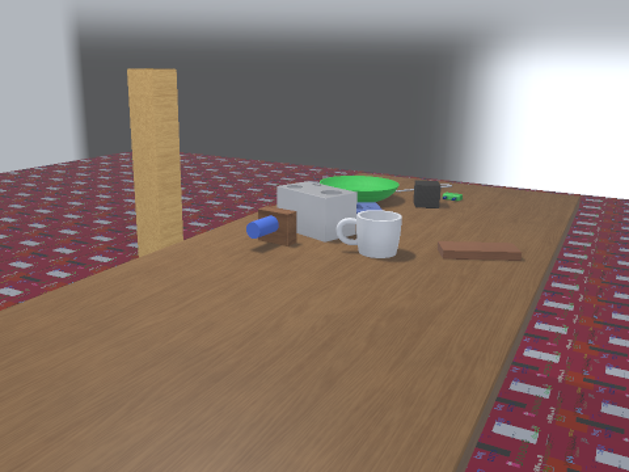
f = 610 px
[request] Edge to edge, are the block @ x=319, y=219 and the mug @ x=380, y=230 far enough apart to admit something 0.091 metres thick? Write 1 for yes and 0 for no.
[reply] 0
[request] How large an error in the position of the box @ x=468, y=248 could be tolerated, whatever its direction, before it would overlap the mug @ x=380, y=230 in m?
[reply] 0.070 metres
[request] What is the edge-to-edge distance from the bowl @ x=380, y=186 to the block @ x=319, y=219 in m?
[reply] 0.137 metres
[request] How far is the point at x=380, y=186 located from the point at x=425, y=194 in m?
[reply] 0.149 metres
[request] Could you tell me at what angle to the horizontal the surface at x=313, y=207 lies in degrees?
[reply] 90°
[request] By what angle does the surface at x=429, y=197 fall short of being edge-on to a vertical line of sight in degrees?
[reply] 0°
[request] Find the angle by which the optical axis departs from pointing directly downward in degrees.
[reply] 74°
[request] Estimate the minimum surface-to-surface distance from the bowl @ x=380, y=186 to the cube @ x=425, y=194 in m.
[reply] 0.034 metres
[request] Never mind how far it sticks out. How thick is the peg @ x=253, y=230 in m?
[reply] 0.029 metres
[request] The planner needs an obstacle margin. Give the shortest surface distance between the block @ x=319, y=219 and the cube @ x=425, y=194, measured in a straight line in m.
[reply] 0.259 metres
